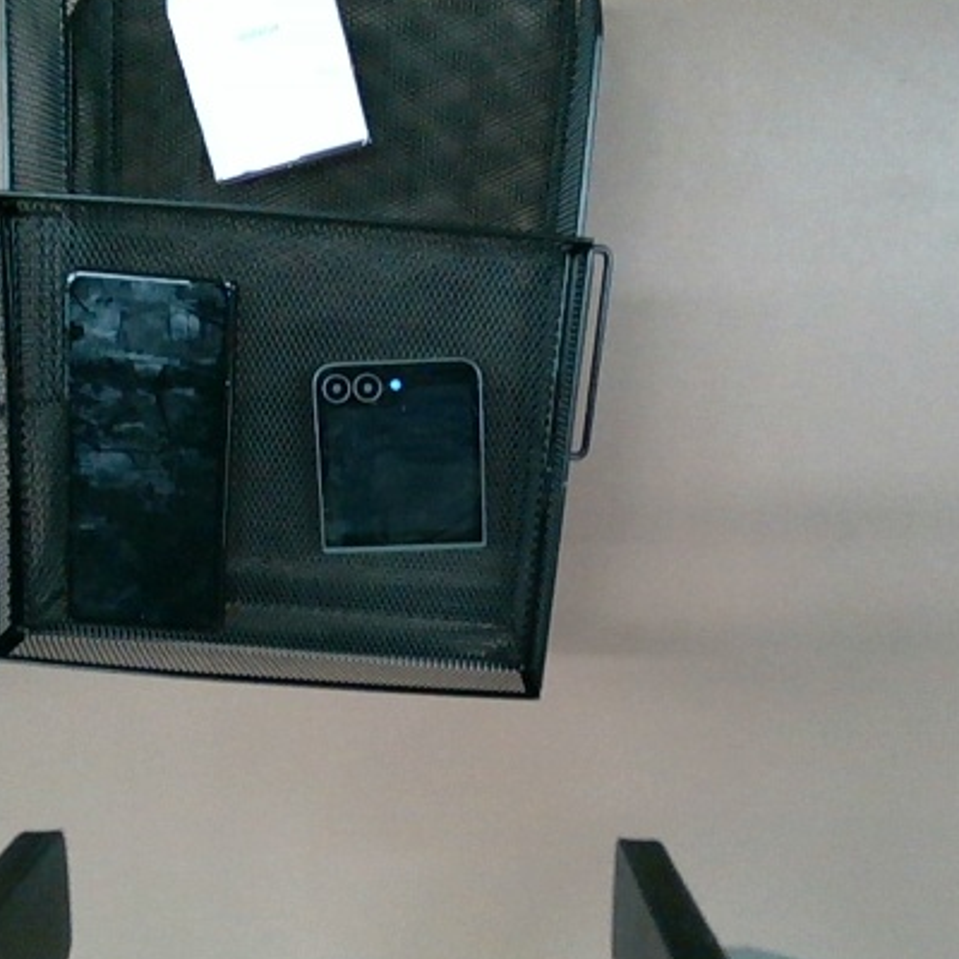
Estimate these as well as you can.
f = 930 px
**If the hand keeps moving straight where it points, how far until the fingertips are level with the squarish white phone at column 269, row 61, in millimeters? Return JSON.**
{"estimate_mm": 316}

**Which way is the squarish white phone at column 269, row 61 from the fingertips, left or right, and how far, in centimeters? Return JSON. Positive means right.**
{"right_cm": -5.5}

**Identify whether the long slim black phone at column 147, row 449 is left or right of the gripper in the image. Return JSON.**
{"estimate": "left"}

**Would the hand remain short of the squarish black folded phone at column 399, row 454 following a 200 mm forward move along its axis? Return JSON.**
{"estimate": true}

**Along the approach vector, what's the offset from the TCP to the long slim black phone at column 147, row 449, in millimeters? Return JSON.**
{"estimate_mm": 258}

